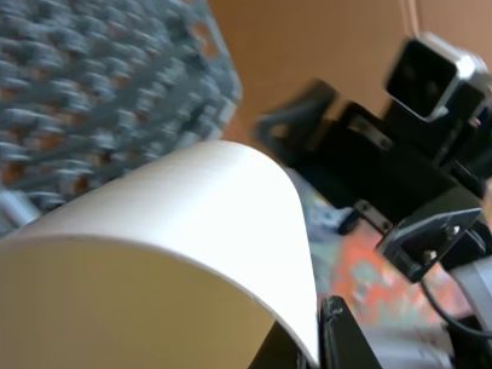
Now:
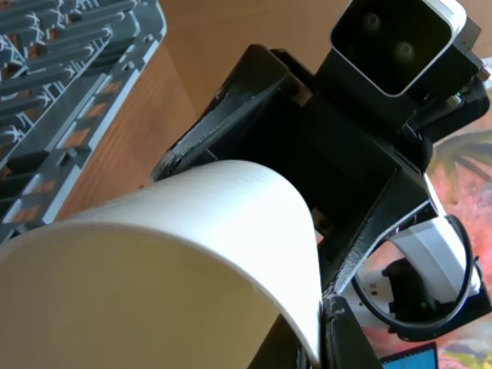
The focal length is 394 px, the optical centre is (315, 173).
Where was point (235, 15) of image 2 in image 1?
[296, 75]
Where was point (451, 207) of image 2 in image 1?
out of view
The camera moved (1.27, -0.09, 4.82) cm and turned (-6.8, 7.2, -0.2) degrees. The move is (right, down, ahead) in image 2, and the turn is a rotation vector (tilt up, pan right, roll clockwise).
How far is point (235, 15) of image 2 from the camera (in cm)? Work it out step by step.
In image 1: (296, 75)
Lens distortion: small
With the camera's turn undone = (296, 75) rotated by (6.8, -7.2, 0.2) degrees = (244, 22)
Parallax in x = 244 - 235 = 9 px, too small to triangulate
Depth ≈ 85.9 cm
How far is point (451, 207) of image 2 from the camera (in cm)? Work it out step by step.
In image 1: out of view, so can't triangulate
Depth ≈ 120.6 cm
